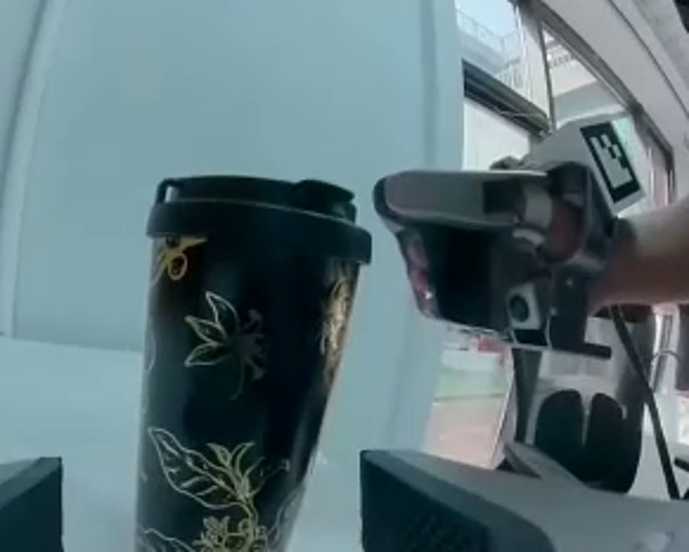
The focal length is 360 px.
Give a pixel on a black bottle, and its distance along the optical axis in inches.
237,408, 4.1 inches
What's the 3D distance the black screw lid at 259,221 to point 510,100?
about 69.6 inches
